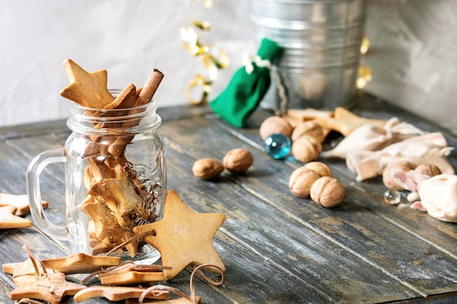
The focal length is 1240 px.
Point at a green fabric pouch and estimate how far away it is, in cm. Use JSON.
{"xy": [247, 86], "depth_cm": 133.1}
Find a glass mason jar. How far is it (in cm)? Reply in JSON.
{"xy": [106, 180], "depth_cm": 95.7}
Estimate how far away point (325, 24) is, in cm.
132.2
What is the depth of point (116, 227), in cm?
96.8
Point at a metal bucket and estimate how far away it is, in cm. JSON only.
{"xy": [312, 47], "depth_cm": 133.0}
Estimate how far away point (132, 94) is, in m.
0.963
